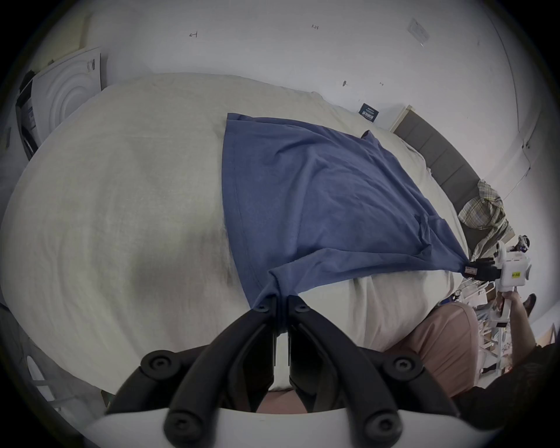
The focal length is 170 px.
If you measured straight from pixel (192,142) to pixel (328,351) with a ruler, what would you get in centimetres? Digits only.
32

Which has the lower depth value, pixel (363,247) or pixel (328,351)?
pixel (328,351)

In this image, which is closer: pixel (166,190) or pixel (274,120)?
pixel (166,190)

